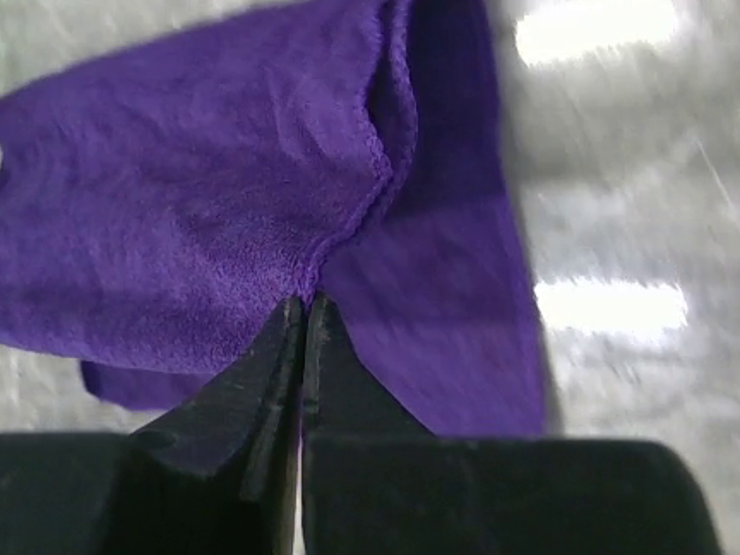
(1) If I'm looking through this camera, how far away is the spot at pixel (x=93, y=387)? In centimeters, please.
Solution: 39.0
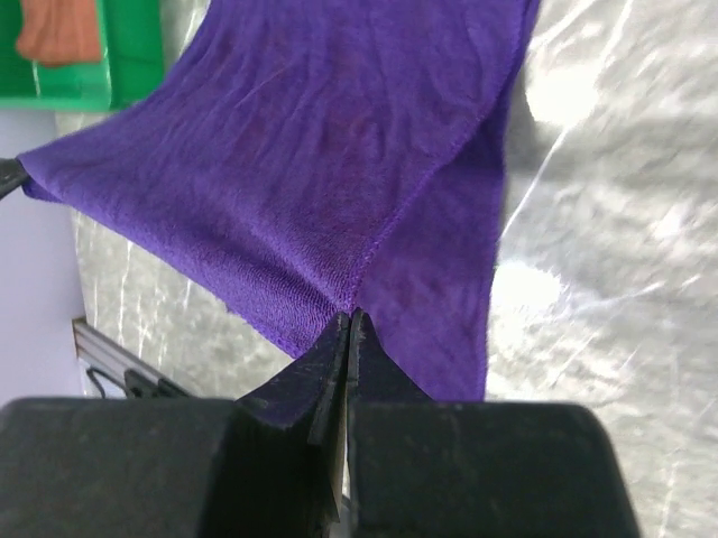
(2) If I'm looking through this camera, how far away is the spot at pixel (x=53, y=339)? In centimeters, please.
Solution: 74.4
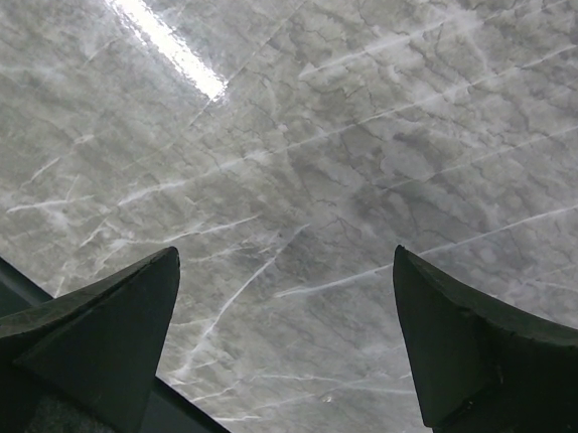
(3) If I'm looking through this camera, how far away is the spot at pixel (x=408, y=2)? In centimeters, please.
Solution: 16.0
